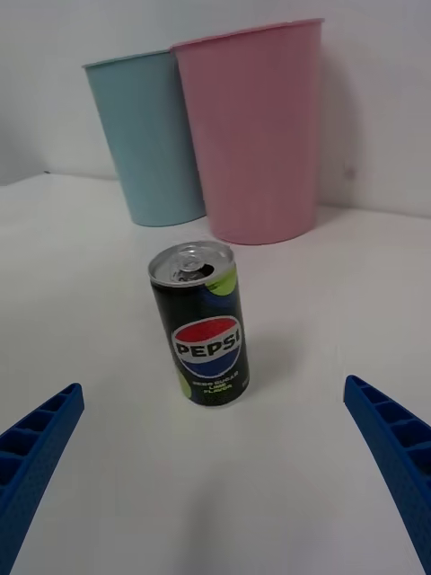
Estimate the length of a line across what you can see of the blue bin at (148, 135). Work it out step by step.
True span ≈ 21.9 cm
Edge pixels: (129, 57), (162, 226)
Apparent span = √((162 − 129)² + (226 − 57)²) = 172 px
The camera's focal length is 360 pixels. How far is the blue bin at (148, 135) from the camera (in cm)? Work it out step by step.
Distance from the camera = focal length × true span / apparent span = 360 × 21.9 / 172 = 45.8 cm
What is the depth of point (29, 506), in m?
0.094
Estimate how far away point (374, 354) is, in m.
0.264
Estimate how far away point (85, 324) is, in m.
0.350
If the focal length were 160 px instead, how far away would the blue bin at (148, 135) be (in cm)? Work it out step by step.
Distance from the camera = focal length × true span / apparent span = 160 × 21.9 / 172 = 20.4 cm
